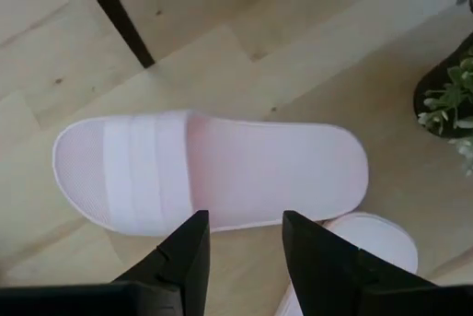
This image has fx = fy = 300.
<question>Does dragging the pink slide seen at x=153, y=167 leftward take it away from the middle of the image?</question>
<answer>Yes.</answer>
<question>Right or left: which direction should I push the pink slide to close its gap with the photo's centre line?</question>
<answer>Right.</answer>
